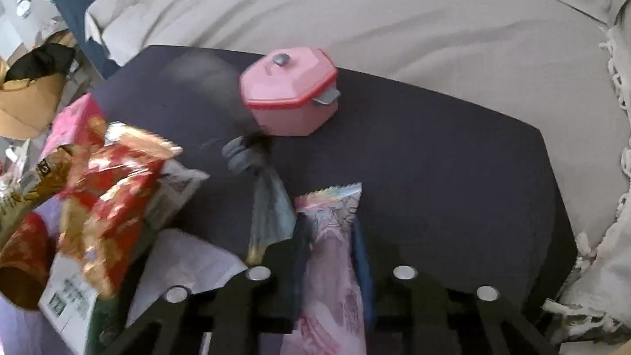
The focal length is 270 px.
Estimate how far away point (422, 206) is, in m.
0.14
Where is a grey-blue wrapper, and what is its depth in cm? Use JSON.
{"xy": [267, 197], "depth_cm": 14.6}
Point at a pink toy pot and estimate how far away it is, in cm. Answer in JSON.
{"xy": [291, 98], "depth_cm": 16.0}
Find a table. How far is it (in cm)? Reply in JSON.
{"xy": [461, 188], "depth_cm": 13.7}
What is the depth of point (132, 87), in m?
0.30
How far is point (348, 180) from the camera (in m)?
0.15
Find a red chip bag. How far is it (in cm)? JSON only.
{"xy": [108, 206], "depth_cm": 9.9}
